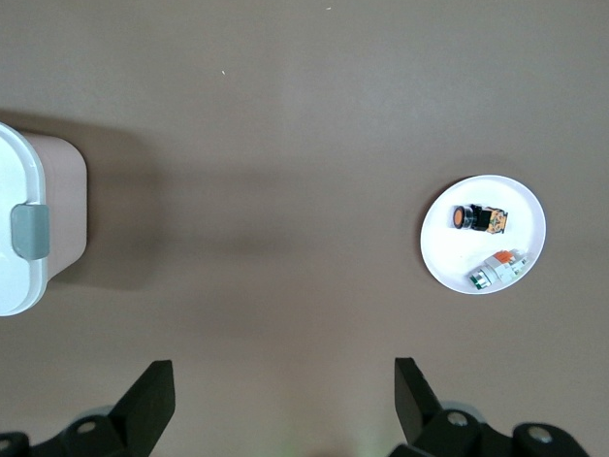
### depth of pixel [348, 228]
22.7 inches

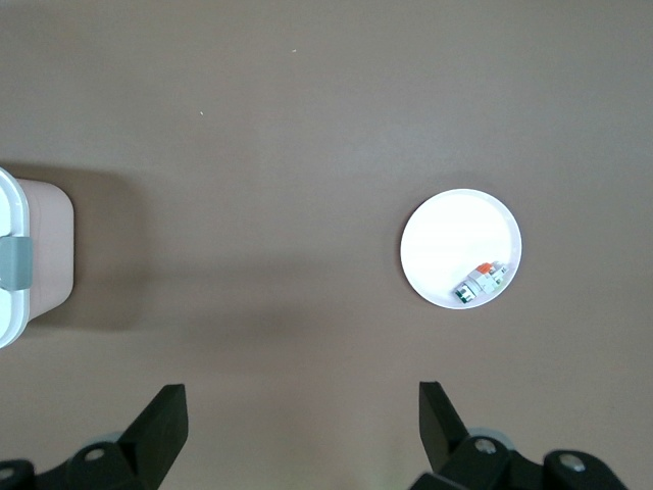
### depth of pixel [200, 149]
23.7 inches

